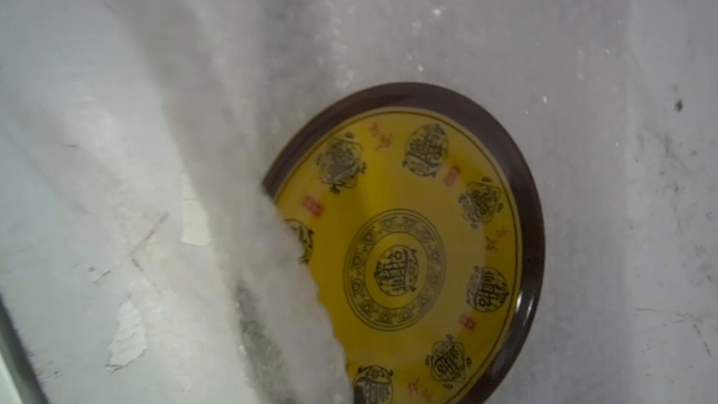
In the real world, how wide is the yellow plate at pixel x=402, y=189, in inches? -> Roughly 5in.
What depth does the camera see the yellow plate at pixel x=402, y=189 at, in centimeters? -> Roughly 16cm.
